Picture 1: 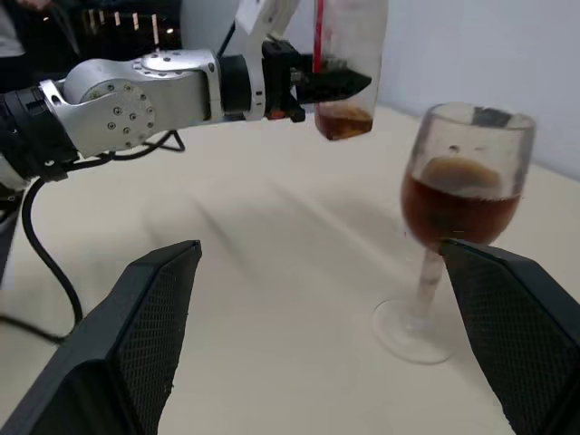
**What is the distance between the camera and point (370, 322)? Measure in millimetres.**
Point (370, 322) appears at a camera distance of 280 mm.

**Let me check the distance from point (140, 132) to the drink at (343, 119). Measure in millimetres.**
The 3D distance between point (140, 132) and the drink at (343, 119) comes to 183 mm.

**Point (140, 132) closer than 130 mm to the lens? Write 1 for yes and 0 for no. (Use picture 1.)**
0

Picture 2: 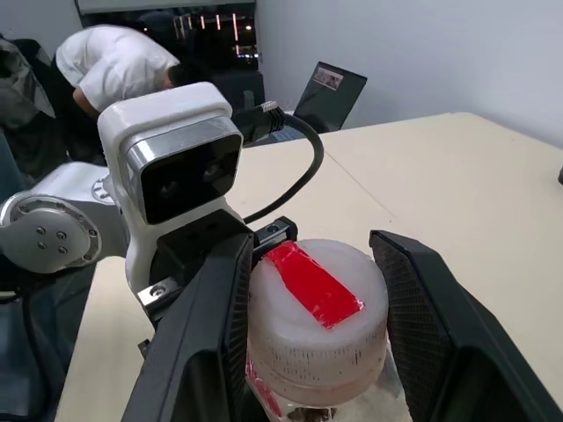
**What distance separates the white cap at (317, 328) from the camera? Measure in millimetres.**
Looking through the camera, the white cap at (317, 328) is about 81 mm away.

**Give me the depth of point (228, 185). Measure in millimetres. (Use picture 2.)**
The picture puts point (228, 185) at a depth of 146 mm.

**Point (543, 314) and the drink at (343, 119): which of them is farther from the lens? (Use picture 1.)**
Between point (543, 314) and the drink at (343, 119), the object deeper in the scene is the drink at (343, 119).

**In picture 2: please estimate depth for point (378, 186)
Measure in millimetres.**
Looking through the camera, point (378, 186) is about 519 mm away.

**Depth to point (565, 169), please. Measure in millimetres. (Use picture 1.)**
Judging by eye, point (565, 169) is 561 mm from the camera.

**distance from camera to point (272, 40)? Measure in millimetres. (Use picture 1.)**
In camera coordinates, point (272, 40) has a depth of 289 mm.

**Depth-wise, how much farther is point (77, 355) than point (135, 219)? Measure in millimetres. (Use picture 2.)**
Subtracting the depth of point (135, 219) from that of point (77, 355) gives 163 mm.

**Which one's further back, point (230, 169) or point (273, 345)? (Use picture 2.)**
Out of point (230, 169) and point (273, 345), the one further from the camera is point (230, 169).

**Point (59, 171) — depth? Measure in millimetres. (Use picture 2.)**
The depth at point (59, 171) is 224 mm.

